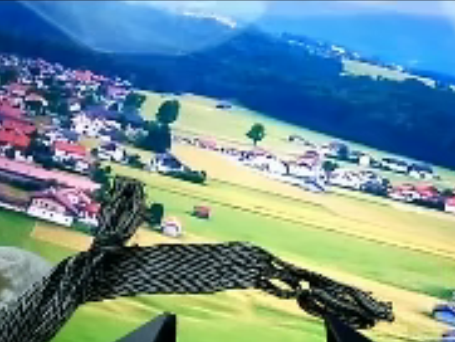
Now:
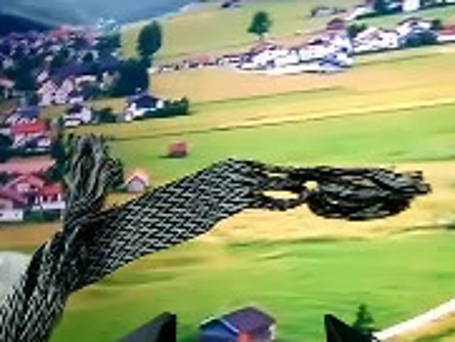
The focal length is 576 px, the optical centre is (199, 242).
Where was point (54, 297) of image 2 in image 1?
[68, 306]
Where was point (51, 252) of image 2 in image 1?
[73, 266]
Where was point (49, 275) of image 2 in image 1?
[68, 285]
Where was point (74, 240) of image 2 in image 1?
[97, 262]
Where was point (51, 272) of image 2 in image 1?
[71, 283]
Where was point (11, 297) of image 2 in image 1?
[29, 294]
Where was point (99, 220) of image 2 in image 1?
[120, 252]
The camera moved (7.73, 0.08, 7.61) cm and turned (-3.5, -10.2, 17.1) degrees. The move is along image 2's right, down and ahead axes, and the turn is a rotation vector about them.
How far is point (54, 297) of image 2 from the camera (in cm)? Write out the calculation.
In image 1: (68, 306)
Lens distortion: small
With the camera's turn undone = (68, 306) rotated by (3.5, 10.2, -17.1) degrees = (190, 290)
Parallax in x = 190 - 54 = 136 px
Pixels from centre = 190 - 199 = -9 px
Depth = (focal length · move right - pixels from centre · move ahead) / parallax = (576 · 7.73 - (-9) · 7.61) / 136 = (4452.48 - (-68.49)) / 136 = 4520.97 / 136 = 33.2 cm
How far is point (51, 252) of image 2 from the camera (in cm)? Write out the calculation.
In image 1: (73, 266)
Lens distortion: small
With the camera's turn undone = (73, 266) rotated by (3.5, 10.2, -17.1) degrees = (183, 251)
Parallax in x = 183 - 51 = 132 px
Pixels from centre = 183 - 199 = -16 px
Depth = (focal length · move right - pixels from centre · move ahead) / parallax = (576 · 7.73 - (-16) · 7.61) / 132 = (4452.48 - (-121.76)) / 132 = 4574.24 / 132 = 34.7 cm
